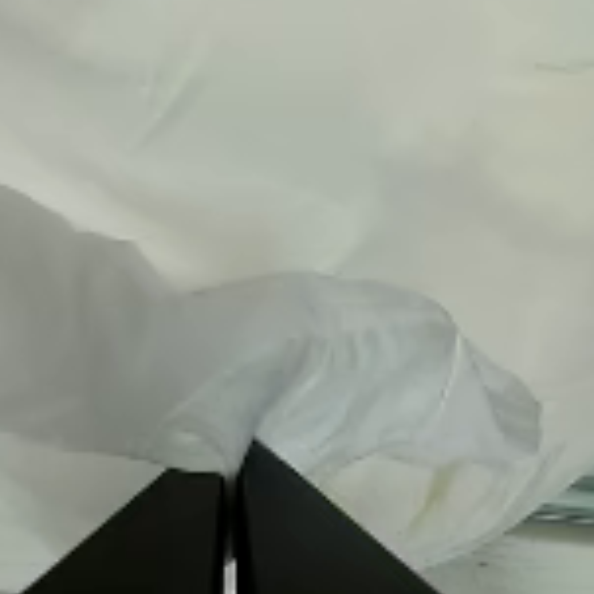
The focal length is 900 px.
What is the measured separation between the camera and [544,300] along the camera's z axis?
1.119 feet

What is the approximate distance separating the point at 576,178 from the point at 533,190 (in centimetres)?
1.5

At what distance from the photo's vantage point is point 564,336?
0.345 meters

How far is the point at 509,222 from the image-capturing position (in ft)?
1.091

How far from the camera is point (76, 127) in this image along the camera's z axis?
0.305 metres

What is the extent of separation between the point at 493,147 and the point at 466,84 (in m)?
0.024

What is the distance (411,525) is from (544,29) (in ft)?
0.605

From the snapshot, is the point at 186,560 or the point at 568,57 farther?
the point at 568,57

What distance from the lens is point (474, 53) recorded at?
311 millimetres

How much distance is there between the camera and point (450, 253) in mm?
334

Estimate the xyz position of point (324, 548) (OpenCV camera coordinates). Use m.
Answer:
(0.004, 0.034, 0.120)

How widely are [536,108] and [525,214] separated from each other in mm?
37

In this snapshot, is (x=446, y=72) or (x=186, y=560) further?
(x=446, y=72)

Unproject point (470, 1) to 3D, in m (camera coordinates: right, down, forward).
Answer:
(0.055, -0.095, 0.305)

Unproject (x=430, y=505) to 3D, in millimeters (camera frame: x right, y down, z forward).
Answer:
(52, 81, 350)

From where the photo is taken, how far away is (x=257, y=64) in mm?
303

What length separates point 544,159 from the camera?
12.86 inches

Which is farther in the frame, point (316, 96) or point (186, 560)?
point (316, 96)

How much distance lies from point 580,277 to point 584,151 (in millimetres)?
46

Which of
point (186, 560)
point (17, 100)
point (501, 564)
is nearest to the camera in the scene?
point (186, 560)

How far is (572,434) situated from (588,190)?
9.3 cm

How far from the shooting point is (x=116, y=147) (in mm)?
309

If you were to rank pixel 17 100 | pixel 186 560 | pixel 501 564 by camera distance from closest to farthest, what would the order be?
pixel 186 560, pixel 17 100, pixel 501 564
